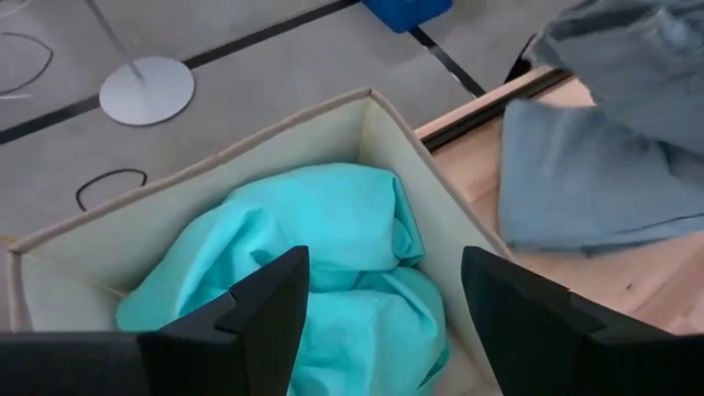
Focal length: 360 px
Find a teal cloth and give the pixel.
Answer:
(320, 253)
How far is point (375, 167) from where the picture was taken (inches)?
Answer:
14.6
